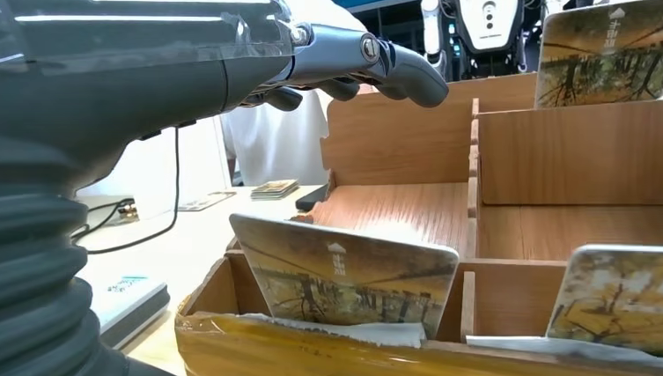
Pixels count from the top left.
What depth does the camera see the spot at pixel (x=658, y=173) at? 17.0 centimeters
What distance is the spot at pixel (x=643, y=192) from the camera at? 17.5 centimeters
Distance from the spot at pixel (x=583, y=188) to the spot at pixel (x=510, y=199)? 3.4 centimeters
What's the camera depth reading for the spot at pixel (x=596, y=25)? 15.0 centimeters
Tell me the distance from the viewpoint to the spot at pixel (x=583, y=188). 18.4 centimeters
